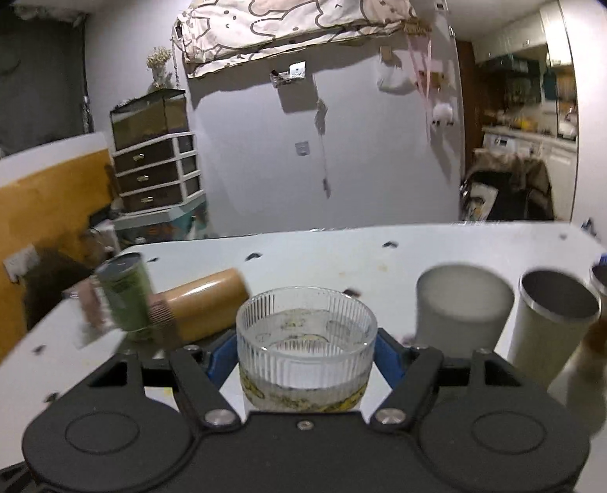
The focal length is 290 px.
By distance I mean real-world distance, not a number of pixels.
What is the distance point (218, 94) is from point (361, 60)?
0.598 metres

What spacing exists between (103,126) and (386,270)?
1540 mm

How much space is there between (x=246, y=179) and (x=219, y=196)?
6.07 inches

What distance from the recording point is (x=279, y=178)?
1.198m

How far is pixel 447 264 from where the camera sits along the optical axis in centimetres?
21.6

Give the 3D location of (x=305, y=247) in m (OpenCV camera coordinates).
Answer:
(0.004, 0.002, 0.549)

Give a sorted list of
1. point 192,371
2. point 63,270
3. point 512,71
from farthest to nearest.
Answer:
point 512,71
point 63,270
point 192,371

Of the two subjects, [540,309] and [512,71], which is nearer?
[540,309]

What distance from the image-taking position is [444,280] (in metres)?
0.208

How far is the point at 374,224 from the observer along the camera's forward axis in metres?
1.218

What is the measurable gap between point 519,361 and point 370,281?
0.254m

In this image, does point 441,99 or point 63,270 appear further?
point 441,99

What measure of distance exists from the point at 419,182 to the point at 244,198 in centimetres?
75.4

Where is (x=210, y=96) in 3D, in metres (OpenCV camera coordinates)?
(-0.395, -0.647, 1.077)

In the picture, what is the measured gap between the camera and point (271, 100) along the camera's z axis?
1060mm

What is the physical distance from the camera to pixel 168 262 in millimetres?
572

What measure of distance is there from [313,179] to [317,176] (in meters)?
0.018

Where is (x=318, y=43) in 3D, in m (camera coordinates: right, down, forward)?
(0.055, -0.775, 0.903)

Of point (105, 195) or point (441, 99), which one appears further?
point (105, 195)

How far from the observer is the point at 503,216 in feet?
3.383

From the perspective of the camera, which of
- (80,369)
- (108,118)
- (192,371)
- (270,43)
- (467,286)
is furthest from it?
(108,118)

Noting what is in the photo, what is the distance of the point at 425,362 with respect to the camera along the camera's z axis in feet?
0.258

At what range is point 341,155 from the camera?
112.1 cm
